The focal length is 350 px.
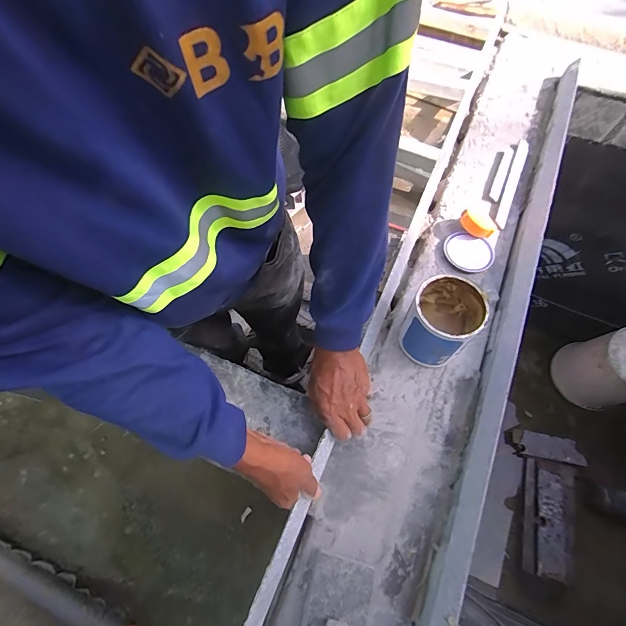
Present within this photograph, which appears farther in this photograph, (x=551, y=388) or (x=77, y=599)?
(x=551, y=388)

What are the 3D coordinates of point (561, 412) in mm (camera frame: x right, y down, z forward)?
(1113, 446, 1580)

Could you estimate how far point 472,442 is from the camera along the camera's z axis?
0.510 m

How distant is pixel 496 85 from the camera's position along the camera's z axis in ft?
2.908

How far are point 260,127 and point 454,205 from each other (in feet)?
1.863

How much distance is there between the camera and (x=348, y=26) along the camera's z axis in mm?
221

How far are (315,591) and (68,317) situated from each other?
431 mm

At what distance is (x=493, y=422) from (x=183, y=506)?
1427mm

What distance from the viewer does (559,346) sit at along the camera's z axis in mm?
1689

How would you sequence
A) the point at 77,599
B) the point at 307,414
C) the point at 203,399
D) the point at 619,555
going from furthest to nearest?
the point at 619,555, the point at 77,599, the point at 307,414, the point at 203,399

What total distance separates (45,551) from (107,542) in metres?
0.225

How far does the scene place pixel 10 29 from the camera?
0.481ft

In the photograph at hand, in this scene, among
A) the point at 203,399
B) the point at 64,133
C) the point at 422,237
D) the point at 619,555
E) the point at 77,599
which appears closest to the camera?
the point at 64,133

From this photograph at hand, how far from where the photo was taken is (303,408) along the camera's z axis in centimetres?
55.3

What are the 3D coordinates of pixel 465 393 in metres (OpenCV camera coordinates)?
(0.240, 0.127, 0.557)

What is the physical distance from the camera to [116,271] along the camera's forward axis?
251 millimetres

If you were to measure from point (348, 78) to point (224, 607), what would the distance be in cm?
167.7

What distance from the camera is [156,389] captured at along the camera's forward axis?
31.4 centimetres

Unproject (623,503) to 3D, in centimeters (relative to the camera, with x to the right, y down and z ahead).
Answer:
(119.7, 73.3, 135.9)

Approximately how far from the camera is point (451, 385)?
56.3cm

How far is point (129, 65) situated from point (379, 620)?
610 mm

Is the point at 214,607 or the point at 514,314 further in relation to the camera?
the point at 214,607

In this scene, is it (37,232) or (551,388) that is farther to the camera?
(551,388)
